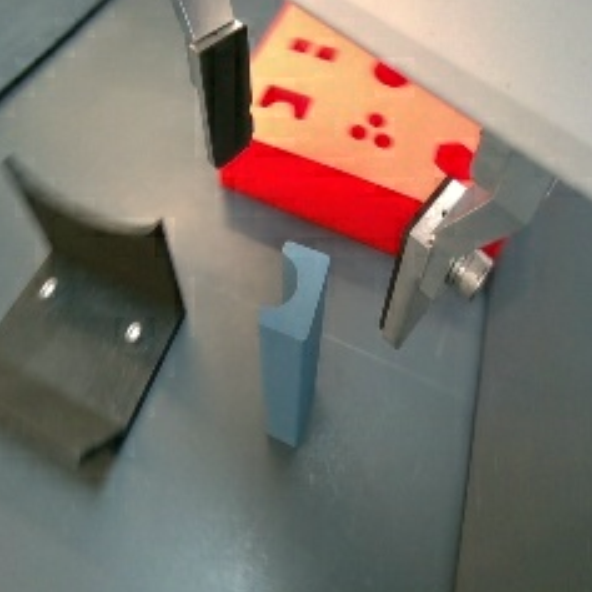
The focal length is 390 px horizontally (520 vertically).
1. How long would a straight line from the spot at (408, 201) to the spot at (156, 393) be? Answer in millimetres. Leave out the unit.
204
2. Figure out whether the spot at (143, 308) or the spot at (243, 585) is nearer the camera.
spot at (243, 585)
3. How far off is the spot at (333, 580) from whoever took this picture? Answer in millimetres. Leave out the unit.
217
